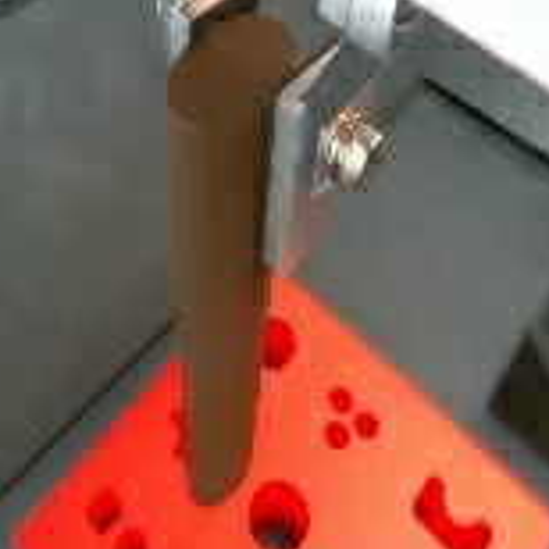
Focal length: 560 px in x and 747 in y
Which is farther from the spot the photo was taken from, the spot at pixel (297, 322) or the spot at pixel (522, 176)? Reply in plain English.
It's the spot at pixel (522, 176).
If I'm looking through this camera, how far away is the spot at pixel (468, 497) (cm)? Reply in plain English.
Roughly 34.5 cm from the viewpoint.
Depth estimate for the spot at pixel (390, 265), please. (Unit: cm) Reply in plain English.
I'd say 50.4 cm.
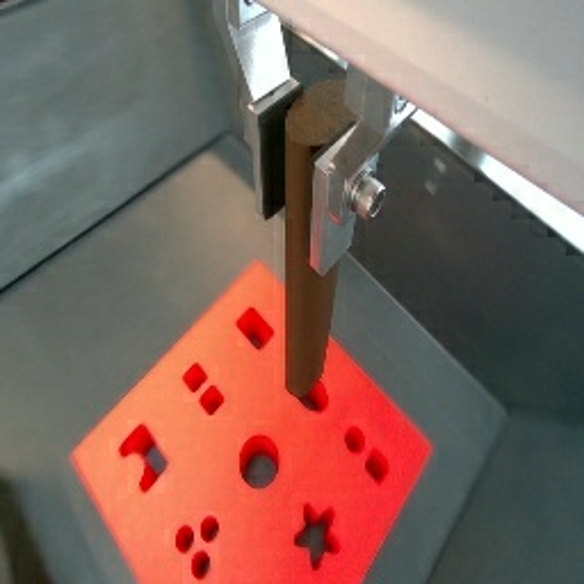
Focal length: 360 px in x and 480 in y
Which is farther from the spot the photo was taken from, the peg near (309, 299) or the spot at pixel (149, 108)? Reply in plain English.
It's the spot at pixel (149, 108).
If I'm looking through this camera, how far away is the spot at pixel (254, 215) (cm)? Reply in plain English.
Roughly 50.4 cm from the viewpoint.
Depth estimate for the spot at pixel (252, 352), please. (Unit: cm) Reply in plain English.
I'd say 36.0 cm.
